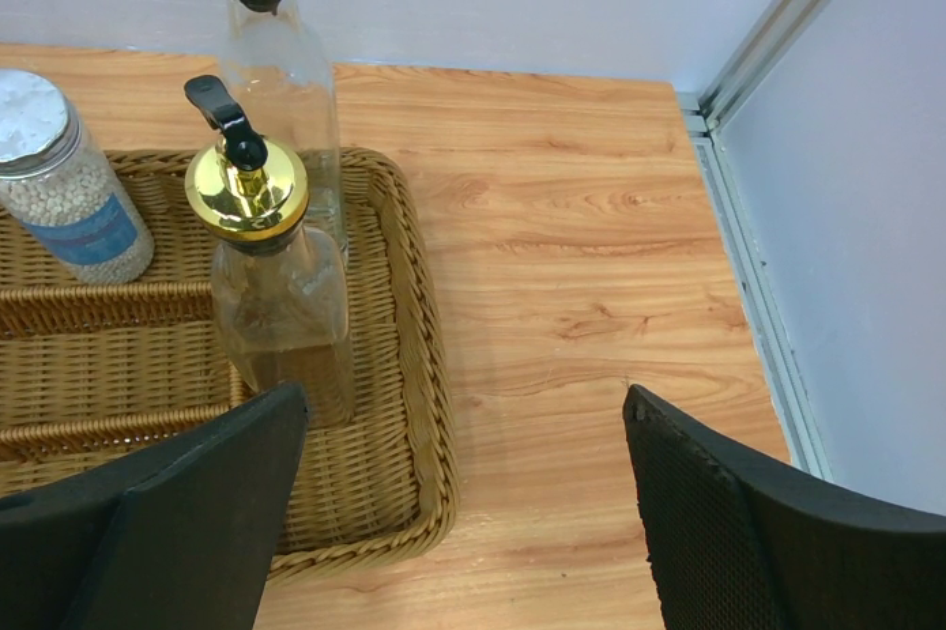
Which way should I jog the tool to line it up with the wicker tray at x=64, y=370, left or right?
=> left
3.2 inches forward along the gripper axis — would that still leave it short of the wicker tray? Answer yes or no.
=> yes
